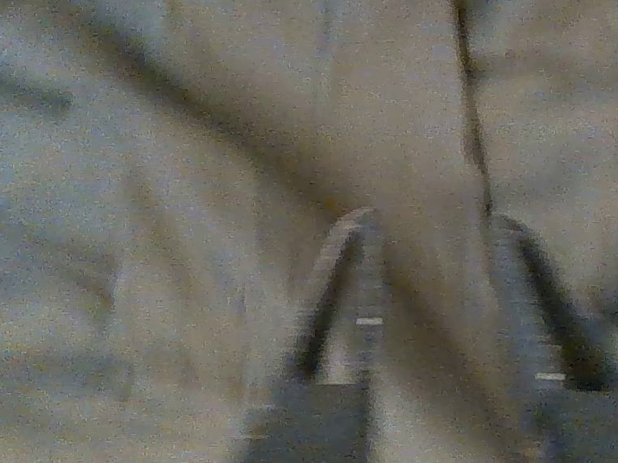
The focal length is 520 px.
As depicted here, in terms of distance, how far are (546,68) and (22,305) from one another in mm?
239

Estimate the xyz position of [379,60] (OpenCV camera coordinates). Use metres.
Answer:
(0.023, -0.055, 0.164)

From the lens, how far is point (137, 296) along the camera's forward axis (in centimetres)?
23.3

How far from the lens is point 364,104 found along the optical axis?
17.0cm

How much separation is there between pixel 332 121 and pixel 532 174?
7.3 centimetres

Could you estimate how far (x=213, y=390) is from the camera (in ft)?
0.78

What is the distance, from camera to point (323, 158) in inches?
7.02

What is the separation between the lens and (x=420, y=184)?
17.6 centimetres

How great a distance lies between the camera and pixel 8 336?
10.06 inches

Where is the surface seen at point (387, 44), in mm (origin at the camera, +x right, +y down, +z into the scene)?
(25, -60, 162)

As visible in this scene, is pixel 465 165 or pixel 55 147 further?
pixel 55 147

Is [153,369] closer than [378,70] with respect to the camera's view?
No

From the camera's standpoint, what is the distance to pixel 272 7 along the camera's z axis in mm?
166

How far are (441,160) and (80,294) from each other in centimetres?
16.7

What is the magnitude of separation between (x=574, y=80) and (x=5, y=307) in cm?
25.5

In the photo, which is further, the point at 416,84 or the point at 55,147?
the point at 55,147

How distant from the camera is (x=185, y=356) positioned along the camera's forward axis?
234 mm

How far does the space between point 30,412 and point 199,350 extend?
0.10 m

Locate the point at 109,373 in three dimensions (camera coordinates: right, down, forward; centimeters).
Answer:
(-8.8, 6.4, 25.0)

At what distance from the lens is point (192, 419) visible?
0.24 meters

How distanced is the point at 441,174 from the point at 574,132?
0.158 feet
